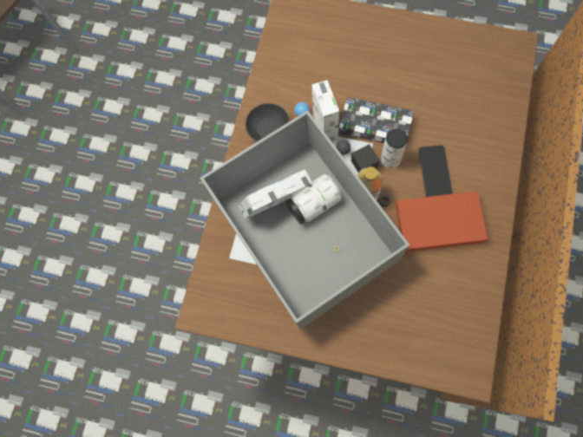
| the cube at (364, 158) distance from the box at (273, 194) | 0.3 m |
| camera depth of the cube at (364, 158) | 1.4 m |
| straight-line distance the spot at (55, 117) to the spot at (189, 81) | 0.6 m |
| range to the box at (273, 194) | 1.3 m |
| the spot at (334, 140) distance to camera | 1.4 m |
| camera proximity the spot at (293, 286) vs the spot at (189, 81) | the spot at (293, 286) |
